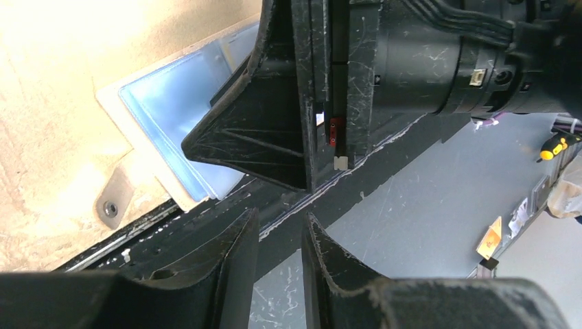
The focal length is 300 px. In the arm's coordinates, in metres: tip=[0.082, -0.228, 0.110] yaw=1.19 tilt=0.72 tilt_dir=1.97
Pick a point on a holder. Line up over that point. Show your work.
Holder: pixel (178, 103)
Going straight down, the gripper lands at: (213, 158)
Offset right in the image ≈ -0.024 m
Offset up in the image ≈ 0.045 m
Image right, in the arm's axes = (cos(yaw), sin(yaw)) = (cos(1.19), sin(1.19)) = (0.372, 0.928)
Image up, in the arm's axes = (-sin(yaw), cos(yaw)) = (-0.928, 0.372)
Move = offset right * image right + offset up * image up = -0.024 * (0.372, 0.928) + 0.045 * (-0.928, 0.372) = (-0.051, -0.006) m
New position = tip + move = (0.082, -0.228) + (-0.051, -0.006) = (0.031, -0.234) m
Length of the move = sqrt((-0.051)^2 + (-0.006)^2) = 0.051 m
Lined up to begin with (within 0.02 m)? 0.051 >= 0.02, so no
